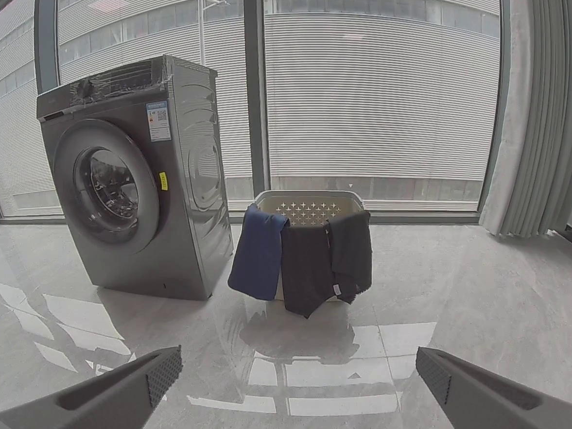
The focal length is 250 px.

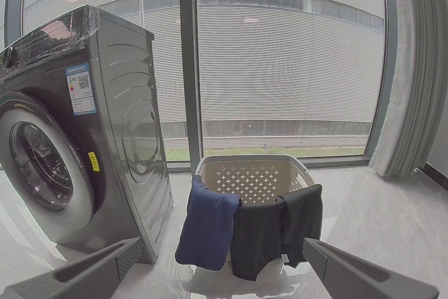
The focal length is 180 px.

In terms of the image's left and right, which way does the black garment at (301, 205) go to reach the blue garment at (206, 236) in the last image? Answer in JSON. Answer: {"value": "left"}
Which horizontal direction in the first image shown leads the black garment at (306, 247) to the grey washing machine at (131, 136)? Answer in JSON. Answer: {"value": "left"}
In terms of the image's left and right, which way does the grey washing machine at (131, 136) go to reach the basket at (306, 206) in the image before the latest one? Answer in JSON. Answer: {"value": "right"}
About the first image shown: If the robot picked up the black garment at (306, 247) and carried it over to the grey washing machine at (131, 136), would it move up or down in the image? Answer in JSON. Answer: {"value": "up"}
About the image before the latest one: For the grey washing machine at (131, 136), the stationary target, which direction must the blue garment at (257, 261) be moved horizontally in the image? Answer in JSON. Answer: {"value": "left"}
